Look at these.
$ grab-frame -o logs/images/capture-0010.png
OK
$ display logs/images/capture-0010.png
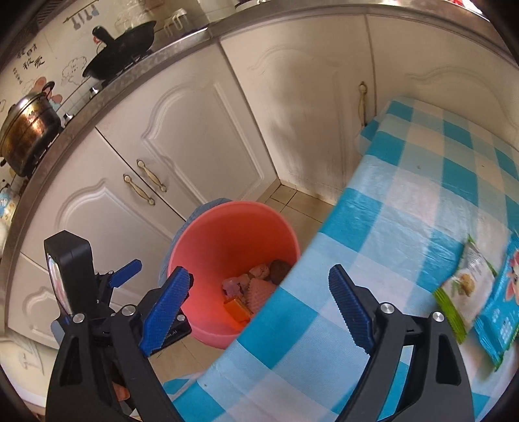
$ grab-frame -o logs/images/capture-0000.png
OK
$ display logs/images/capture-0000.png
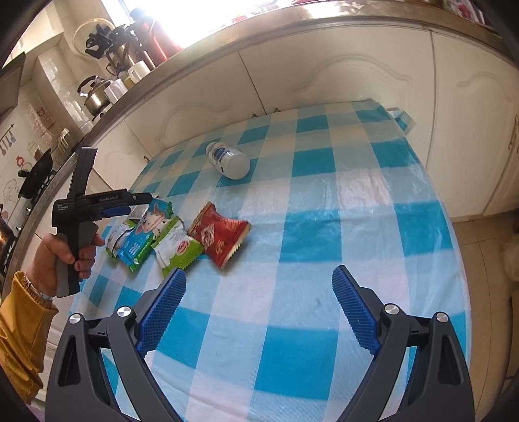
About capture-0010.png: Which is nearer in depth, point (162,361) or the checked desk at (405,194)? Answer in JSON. {"estimate": "checked desk at (405,194)"}
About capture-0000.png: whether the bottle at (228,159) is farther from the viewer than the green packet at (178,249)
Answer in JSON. {"estimate": true}
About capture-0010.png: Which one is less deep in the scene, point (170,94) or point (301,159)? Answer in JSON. {"estimate": "point (170,94)"}
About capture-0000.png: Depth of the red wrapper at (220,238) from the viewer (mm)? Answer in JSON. {"estimate_mm": 196}
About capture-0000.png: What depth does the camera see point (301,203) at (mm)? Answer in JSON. {"estimate_mm": 211}
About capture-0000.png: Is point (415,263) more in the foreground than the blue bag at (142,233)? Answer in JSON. {"estimate": true}
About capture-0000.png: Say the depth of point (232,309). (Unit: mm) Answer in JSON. {"estimate_mm": 160}
